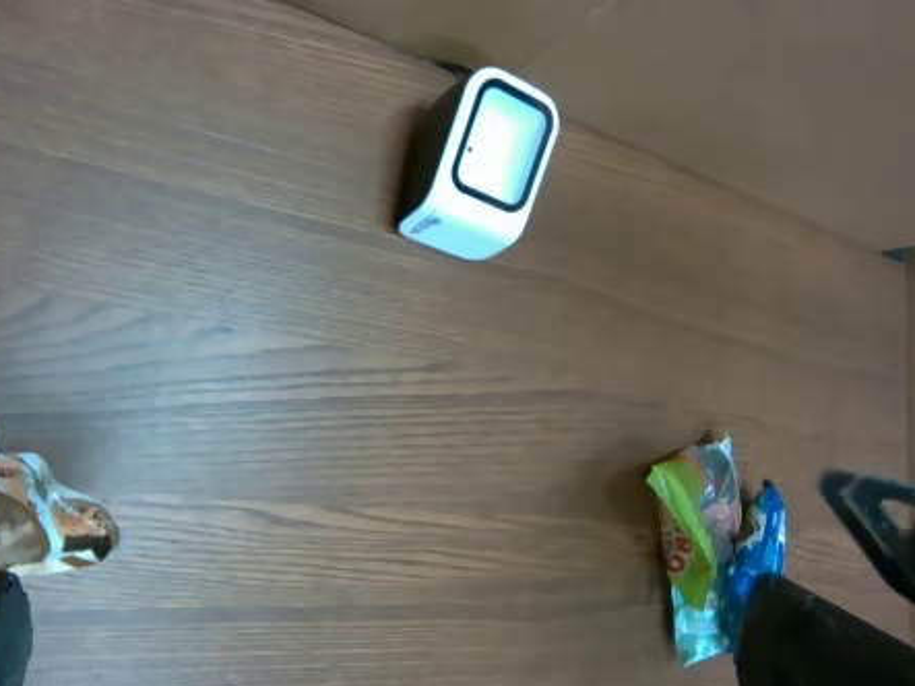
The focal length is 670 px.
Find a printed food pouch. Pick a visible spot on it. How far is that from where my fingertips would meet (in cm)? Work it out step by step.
Where the fingertips would meet: at (367, 611), depth ~ 9.5 cm
Printed food pouch: at (692, 478), depth ~ 64.0 cm
Forward = object depth - fingertip depth = 64.0 - 9.5 = 54.5 cm
Right of the fingertips ~ 30.7 cm
Down from the fingertips ~ 6.6 cm
Total distance = sqrt(forward**2 + right**2 + down**2) = sqrt(54.5**2 + 30.7**2 + 6.6**2) = 62.9 cm
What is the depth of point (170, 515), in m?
0.444
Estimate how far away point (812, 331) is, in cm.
82.3
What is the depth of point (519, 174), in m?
0.513
